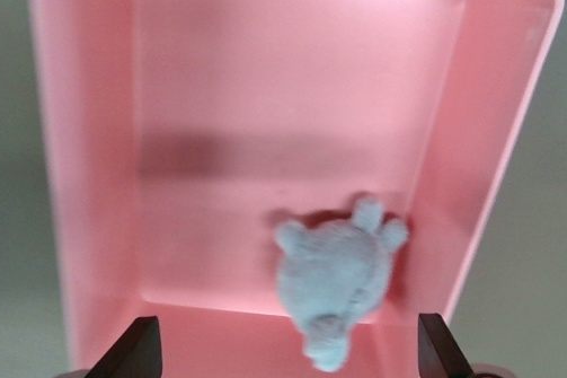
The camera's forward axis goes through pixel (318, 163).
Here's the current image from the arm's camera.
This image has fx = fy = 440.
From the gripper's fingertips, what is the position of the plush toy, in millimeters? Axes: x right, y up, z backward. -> (22, -18, -141)
